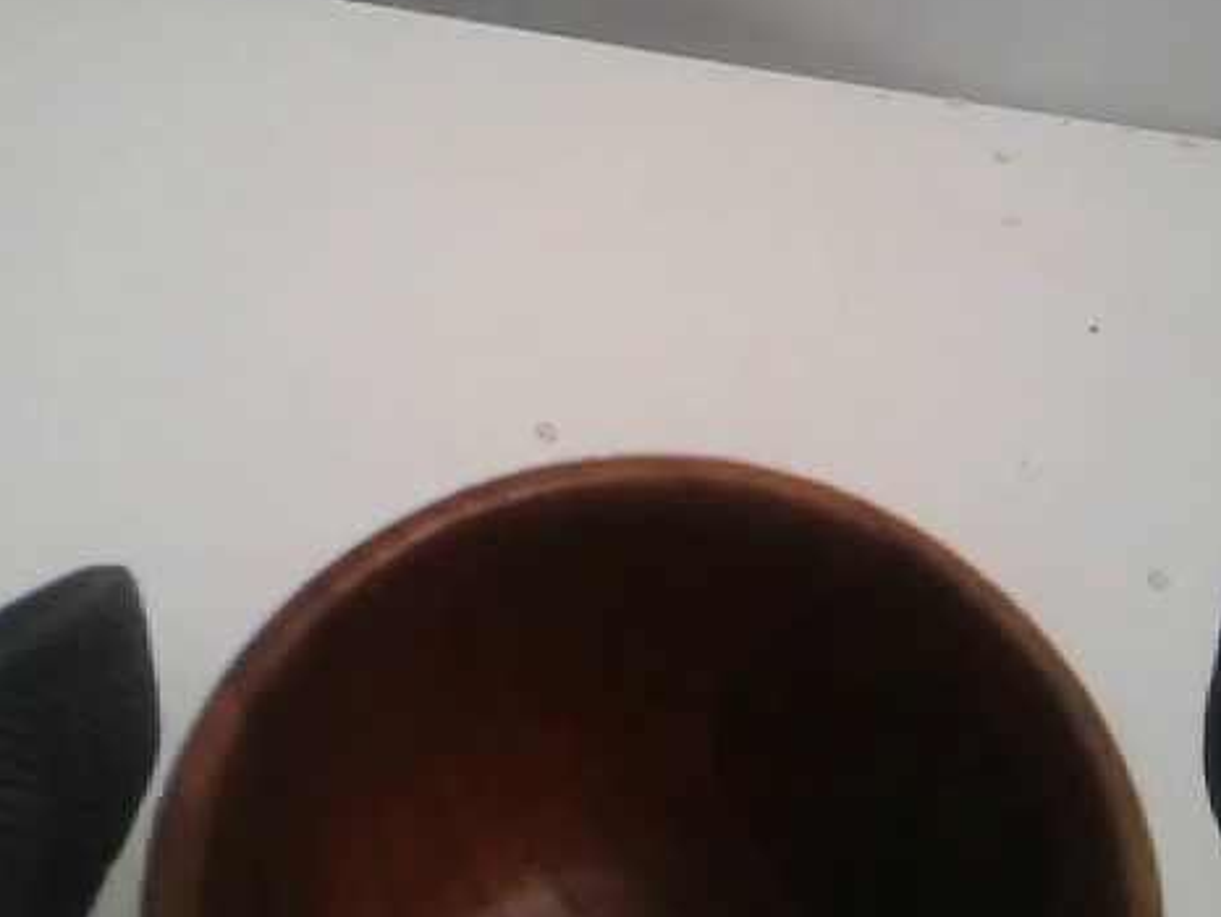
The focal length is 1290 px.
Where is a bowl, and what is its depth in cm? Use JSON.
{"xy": [640, 753], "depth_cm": 12.9}
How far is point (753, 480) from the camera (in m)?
0.106
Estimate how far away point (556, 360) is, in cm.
24.2
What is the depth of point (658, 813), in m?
0.131
